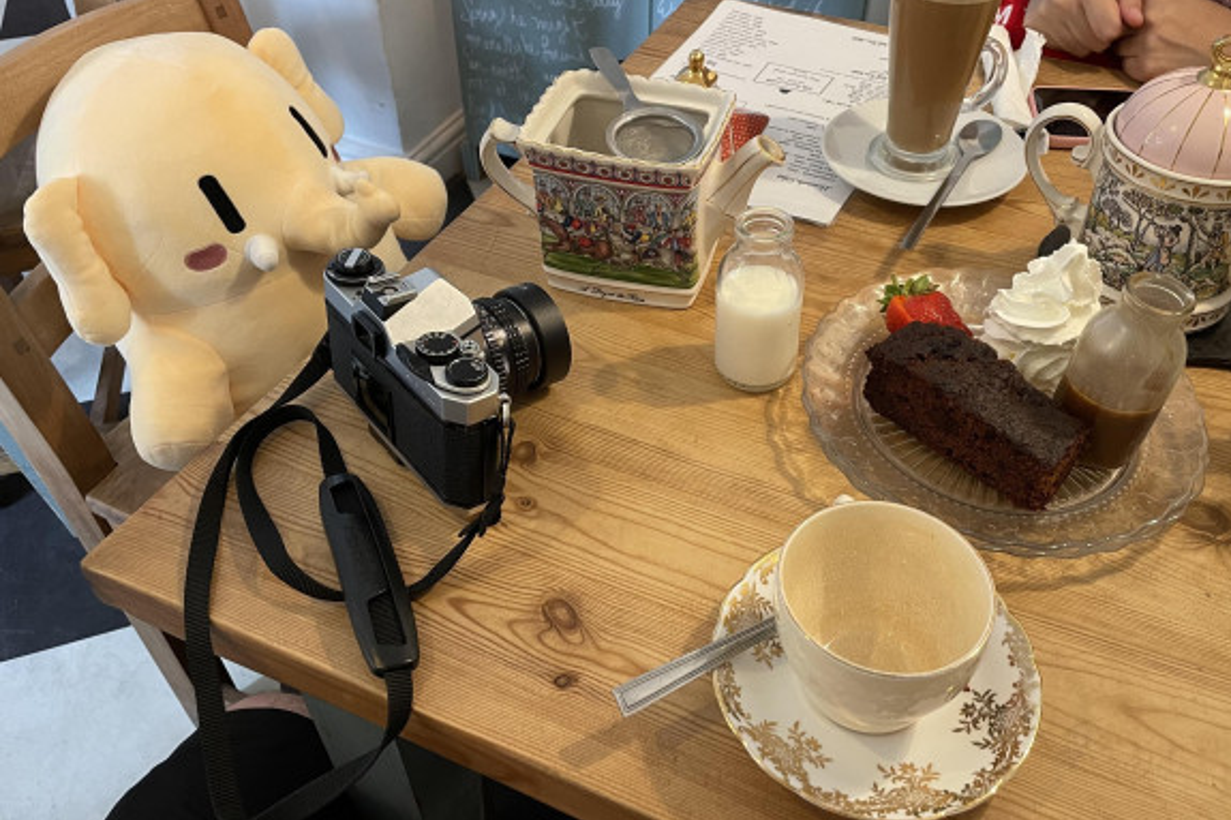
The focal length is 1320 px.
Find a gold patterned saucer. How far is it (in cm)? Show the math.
Position in the image: (880, 761)
Edges: (713, 688), (1026, 752)
Apparent size = √((1026 − 713)² + (752 − 688)²) = 319 px
Physical size ≈ 13.8 cm
Depth = focal length × physical size ÷ apparent size = 1320 × 13.8 ÷ 319 = 57.1 cm
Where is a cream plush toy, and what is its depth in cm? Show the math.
Position in the image: (204, 219)
Edges: (183, 463), (217, 39)
Apparent size = √((217 − 183)² + (463 − 39)²) = 425 px
Physical size ≈ 27.9 cm
Depth = focal length × physical size ÷ apparent size = 1320 × 27.9 ÷ 425 = 86.7 cm
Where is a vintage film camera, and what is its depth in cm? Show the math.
Position in the image: (439, 365)
Edges: (328, 268), (506, 422)
Apparent size = √((506 − 328)² + (422 − 268)²) = 235 px
Physical size ≈ 11.6 cm
Depth = focal length × physical size ÷ apparent size = 1320 × 11.6 ÷ 235 = 65.2 cm
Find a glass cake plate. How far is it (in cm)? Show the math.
Position in the image: (962, 493)
Edges: (803, 373), (1180, 514)
Apparent size = √((1180 − 803)² + (514 − 373)²) = 403 px
Physical size ≈ 20.8 cm
Depth = focal length × physical size ÷ apparent size = 1320 × 20.8 ÷ 403 = 68.1 cm
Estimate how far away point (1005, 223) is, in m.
0.86
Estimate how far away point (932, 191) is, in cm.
87.6
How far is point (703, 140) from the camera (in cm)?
75.4
